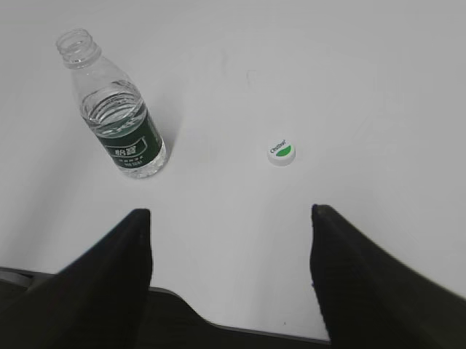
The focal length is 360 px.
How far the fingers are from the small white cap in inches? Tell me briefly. It's 10.8 inches.
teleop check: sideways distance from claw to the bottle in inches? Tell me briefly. Roughly 4.1 inches left for the bottle.
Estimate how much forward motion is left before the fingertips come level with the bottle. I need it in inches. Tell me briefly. Roughly 8.6 inches.
